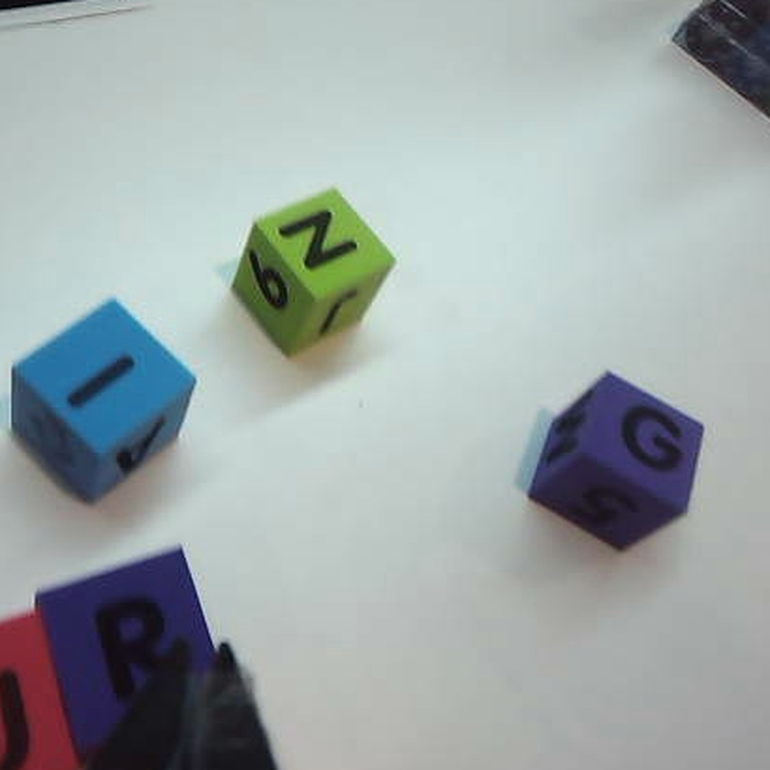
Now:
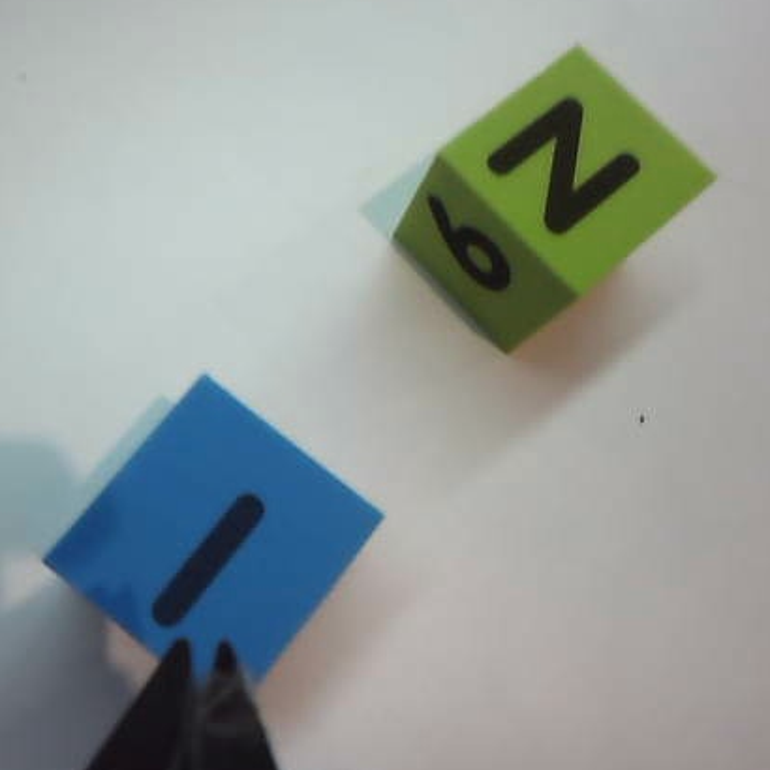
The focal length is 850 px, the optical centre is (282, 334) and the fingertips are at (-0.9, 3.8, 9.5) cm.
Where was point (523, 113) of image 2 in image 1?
[300, 212]
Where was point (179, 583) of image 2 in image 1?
[84, 389]
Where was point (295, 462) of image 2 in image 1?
[154, 346]
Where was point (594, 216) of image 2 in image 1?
[331, 265]
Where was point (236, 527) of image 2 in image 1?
[117, 369]
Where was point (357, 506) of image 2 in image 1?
[184, 373]
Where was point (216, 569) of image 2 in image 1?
[105, 386]
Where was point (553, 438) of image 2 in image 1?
[308, 406]
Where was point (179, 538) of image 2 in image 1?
[87, 369]
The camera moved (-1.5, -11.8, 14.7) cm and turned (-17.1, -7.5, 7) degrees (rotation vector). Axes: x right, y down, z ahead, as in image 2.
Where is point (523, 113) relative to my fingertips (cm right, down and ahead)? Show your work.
Match in image 1: (300, 212)
Lens distortion: small
Without the rotation = (300, 212) rotated by (17.1, 7.5, -7) degrees = (387, -79)
Parallax in y = -79 − 113 = -192 px
Pixels from centre = -79 − 334 = -413 px
Depth = (focal length × move down − pixels from centre × move ahead) ÷ parallax = (850 × (-11.8) − (-413) × 14.7) ÷ (-192) = (-10030 − (-6071.1)) ÷ (-192) = -3958.9 ÷ (-192) = 20.6 cm
Right of the camera = (x − centre x) × depth ÷ focal length = (523 − 282) × 20.6 ÷ 850 = 5.8 cm
Down from the camera = (y − centre y) × depth ÷ focal length = (113 − 334) × 20.6 ÷ 850 = -5.4 cm
From the fingertips = (right, down, depth) − fingertips = (5.8, -5.4, 20.6) − (-0.9, 3.8, 9.5) = (6.7, -9.2, 11.1) cm
Is that point where the fingertips would close? no
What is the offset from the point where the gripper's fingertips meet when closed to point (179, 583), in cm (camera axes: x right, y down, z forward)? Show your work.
Match in image 1: (84, 389)
Lens distortion: small
Without the rotation = (84, 389) rotated by (17.1, 7.5, -7) degrees = (188, 151)
Parallax in y = 151 − 583 = -432 px
Pixels from centre = 151 − 334 = -183 px
Depth = (focal length × move down − pixels from centre × move ahead) ÷ parallax = (850 × (-11.8) − (-183) × 14.7) ÷ (-432) = (-10030 − (-2690.1)) ÷ (-432) = -7339.9 ÷ (-432) = 17.0 cm
Right of the camera = (x − centre x) × depth ÷ focal length = (179 − 282) × 17.0 ÷ 850 = -2.1 cm
Down from the camera = (y − centre y) × depth ÷ focal length = (583 − 334) × 17.0 ÷ 850 = 5.0 cm
From the fingertips = (right, down, depth) − fingertips = (-2.1, 5.0, 17.0) − (-0.9, 3.8, 9.5) = (-1.2, 1.2, 7.5) cm
Is that point where the fingertips would close? no
